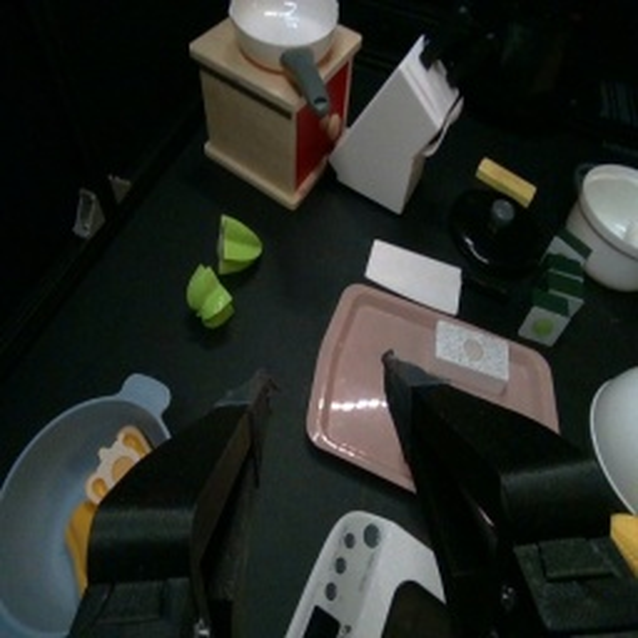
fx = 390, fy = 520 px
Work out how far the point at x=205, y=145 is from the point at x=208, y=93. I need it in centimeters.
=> Around 6.0cm.
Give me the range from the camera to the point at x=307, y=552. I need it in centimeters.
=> Depth: 29.9cm.
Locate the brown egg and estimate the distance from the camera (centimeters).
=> This photo doesn't show any brown egg.
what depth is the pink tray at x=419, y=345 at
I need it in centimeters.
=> About 39.0cm.
